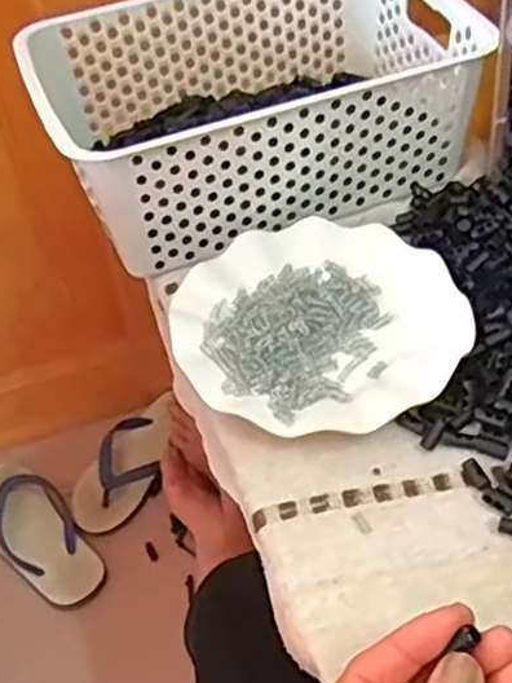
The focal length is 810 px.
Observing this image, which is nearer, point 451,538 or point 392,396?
point 451,538

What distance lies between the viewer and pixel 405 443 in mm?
468

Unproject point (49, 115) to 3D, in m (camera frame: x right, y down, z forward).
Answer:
(-0.131, -0.143, 0.534)

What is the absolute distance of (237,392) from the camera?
49.2 cm

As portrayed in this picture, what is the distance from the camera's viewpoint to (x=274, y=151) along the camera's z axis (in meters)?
0.545

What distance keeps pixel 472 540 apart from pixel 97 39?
47.0 cm

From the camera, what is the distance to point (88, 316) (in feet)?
3.356

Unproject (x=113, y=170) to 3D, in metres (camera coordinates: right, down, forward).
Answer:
(-0.088, -0.105, 0.514)

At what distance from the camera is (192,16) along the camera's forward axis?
0.663 meters

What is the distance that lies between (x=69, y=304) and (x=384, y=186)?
0.516 meters

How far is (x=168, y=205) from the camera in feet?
1.789

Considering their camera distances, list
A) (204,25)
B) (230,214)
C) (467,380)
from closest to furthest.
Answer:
(467,380), (230,214), (204,25)

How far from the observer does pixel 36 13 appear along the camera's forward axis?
29.64 inches

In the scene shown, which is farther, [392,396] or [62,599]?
[62,599]

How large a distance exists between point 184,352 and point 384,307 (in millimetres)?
138

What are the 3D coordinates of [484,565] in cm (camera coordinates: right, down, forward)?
(12.0, 11.8, 41.4)

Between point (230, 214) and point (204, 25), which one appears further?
point (204, 25)

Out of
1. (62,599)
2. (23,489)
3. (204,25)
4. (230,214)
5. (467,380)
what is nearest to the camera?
(467,380)

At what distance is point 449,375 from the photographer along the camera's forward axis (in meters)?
0.473

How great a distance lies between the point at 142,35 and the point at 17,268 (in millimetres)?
380

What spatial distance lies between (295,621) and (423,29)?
46.7cm

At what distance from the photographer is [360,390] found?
1.622 ft

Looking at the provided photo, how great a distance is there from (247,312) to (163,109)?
242 mm
